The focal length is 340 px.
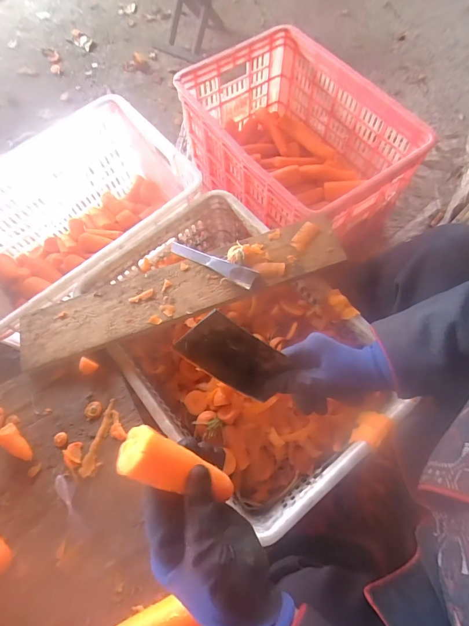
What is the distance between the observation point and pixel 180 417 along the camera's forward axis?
2.042 feet

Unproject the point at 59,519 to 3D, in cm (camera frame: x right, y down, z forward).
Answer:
(-23.7, 28.0, 46.2)

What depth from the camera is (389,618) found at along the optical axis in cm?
33.7

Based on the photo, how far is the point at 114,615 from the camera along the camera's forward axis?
0.43 meters

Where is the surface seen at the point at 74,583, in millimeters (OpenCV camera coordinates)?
(-206, 348, 437)

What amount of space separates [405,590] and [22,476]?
1.658ft

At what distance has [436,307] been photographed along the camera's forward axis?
391mm

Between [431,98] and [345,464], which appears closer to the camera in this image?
[345,464]

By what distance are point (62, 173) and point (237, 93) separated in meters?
0.51

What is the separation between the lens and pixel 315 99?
35.90 inches

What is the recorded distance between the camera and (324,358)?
0.38 meters

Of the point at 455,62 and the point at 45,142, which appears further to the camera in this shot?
the point at 455,62

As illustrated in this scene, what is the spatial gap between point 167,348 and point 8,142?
1018mm

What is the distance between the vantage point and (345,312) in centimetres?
56.9

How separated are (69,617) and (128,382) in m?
0.30

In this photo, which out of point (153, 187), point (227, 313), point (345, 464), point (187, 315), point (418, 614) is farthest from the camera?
point (153, 187)

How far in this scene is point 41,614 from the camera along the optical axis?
42.5cm

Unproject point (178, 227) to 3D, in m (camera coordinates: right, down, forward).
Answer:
(-0.110, -0.167, 0.664)

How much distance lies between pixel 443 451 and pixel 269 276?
0.35 m

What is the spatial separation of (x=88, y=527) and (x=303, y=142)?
3.227 feet

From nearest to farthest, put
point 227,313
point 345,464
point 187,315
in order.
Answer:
point 345,464
point 187,315
point 227,313

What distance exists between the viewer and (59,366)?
53.4 centimetres

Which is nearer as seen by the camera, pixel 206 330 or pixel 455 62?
pixel 206 330
